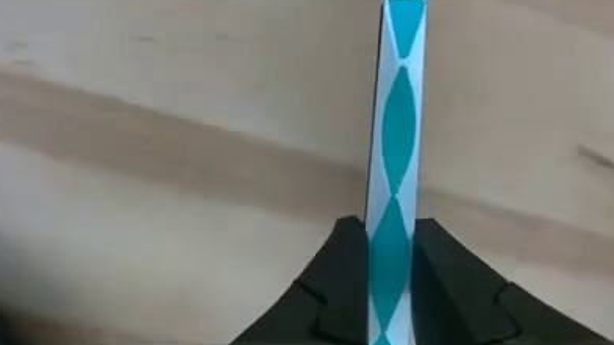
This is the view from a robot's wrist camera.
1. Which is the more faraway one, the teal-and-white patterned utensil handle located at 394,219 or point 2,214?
Point 2,214
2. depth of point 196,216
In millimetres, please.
133 millimeters
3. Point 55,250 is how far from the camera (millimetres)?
141 millimeters
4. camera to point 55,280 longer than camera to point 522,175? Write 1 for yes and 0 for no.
1
